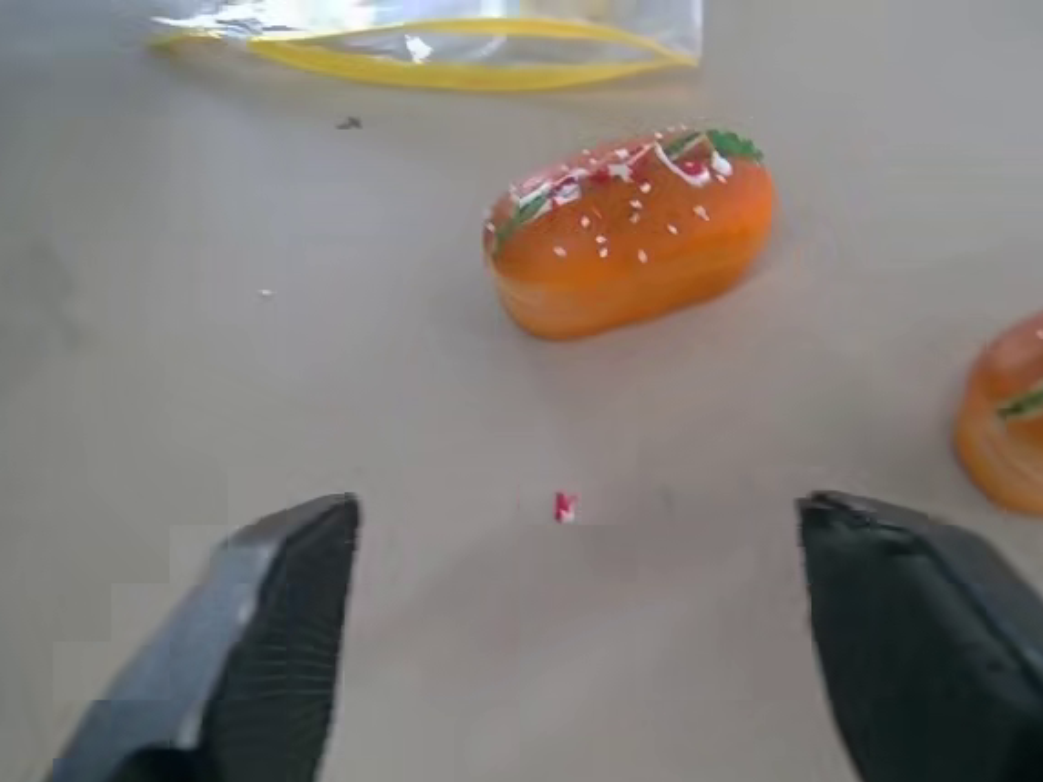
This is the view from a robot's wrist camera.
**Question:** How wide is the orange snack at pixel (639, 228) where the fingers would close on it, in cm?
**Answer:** 4.7cm

